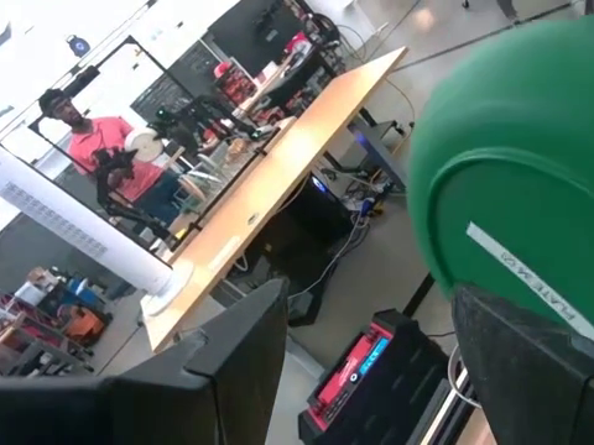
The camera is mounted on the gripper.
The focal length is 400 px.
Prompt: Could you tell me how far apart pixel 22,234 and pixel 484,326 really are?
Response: 5.37 m

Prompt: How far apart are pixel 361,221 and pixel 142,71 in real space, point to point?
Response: 1.84 m

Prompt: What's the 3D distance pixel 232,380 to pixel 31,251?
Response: 5.39 m

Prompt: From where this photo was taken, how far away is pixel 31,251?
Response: 4.62 m

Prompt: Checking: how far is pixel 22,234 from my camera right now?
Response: 4.56 m

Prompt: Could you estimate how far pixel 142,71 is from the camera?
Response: 2.88 m

